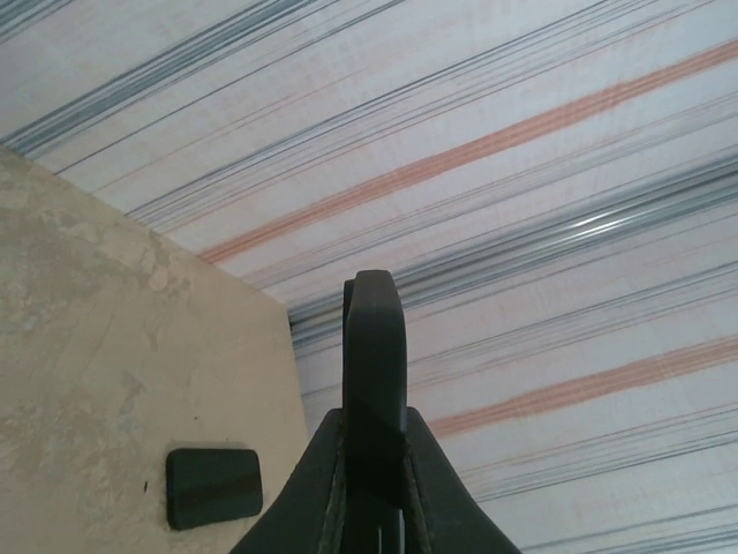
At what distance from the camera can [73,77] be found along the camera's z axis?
349 mm

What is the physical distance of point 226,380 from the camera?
1.909 ft

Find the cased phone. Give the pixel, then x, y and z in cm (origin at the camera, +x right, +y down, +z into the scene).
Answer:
(215,487), at (-16.0, 22.8, 47.8)

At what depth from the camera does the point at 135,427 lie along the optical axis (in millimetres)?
417

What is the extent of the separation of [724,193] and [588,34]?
487 millimetres

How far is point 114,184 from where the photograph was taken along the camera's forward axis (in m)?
0.460

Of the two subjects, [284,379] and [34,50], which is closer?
[34,50]

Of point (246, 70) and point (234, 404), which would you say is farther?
point (234, 404)

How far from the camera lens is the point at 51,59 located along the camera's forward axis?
0.332m

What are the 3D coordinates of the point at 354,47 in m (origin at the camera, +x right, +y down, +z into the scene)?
(-0.008, -0.194, 0.384)

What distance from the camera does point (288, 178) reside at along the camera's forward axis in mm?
520

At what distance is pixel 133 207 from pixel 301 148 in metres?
0.201

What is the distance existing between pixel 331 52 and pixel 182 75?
12.6cm

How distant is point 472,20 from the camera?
38.5 cm

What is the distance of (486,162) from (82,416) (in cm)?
51.2

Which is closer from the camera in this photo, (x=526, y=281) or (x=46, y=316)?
(x=46, y=316)

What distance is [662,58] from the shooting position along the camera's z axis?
1.563 ft

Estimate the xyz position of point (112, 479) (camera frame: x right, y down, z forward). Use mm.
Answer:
(-213, 174, 376)
